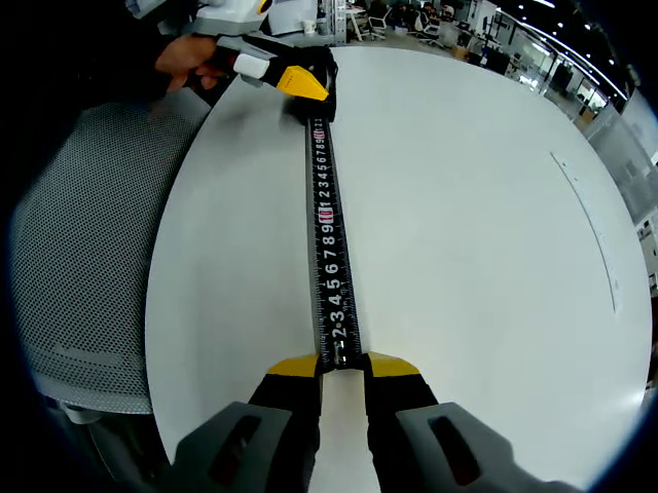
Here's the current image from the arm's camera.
[request] Point x=352, y=310 is how far from the camera?
Options: 5.8 cm | 56.7 cm | 26.5 cm | 12.3 cm
[reply] 12.3 cm
[request] The numbered blade at pixel x=330, y=226 is how far from the camera?
Options: 8.7 cm | 24.4 cm | 14.6 cm
[reply] 14.6 cm
[request] Point x=443, y=183 is how far from the camera?
Options: 18.1 cm | 82.4 cm | 38.6 cm
[reply] 18.1 cm
[request] The case at pixel x=327, y=70 is how far from the camera?
Options: 33.5 cm | 67.4 cm | 135.7 cm | 16.6 cm
[reply] 16.6 cm
[request] Point x=452, y=162 is how far from the camera?
Options: 40.0 cm | 19.3 cm
[reply] 19.3 cm
[request] Point x=416, y=193 is how far from the camera?
Options: 25.3 cm | 17.6 cm
[reply] 17.6 cm
[request] closer one? point x=184, y=270 / point x=336, y=367
Options: point x=184, y=270 | point x=336, y=367
[reply] point x=336, y=367
